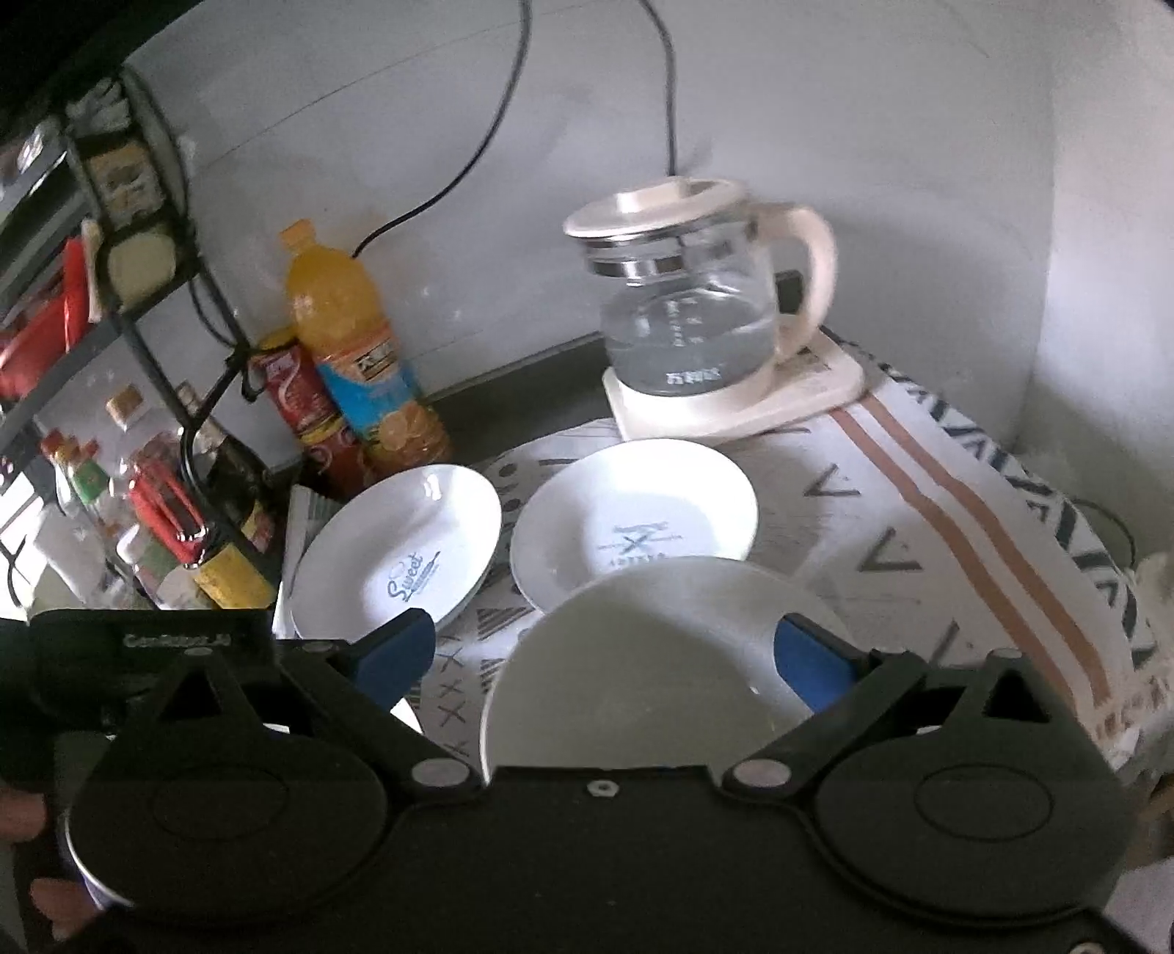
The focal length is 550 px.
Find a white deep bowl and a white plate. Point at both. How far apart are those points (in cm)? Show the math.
White deep bowl: pixel (654, 667), depth ≈ 26.8 cm
White plate: pixel (637, 501), depth ≈ 43.5 cm
Offset in the image plane ≈ 8.0 cm
Depth offset = 43.5 - 26.8 = 16.7 cm
Total distance = √(offset in the image plane² + depth offset²) = √(8.0² + 16.7²) = 18.5 cm
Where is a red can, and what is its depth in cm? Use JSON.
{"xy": [295, 385], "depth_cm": 47.2}
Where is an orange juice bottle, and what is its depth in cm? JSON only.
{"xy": [340, 319], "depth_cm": 42.4}
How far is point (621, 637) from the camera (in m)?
0.261
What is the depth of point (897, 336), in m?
0.685
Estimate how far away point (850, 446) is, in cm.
42.1
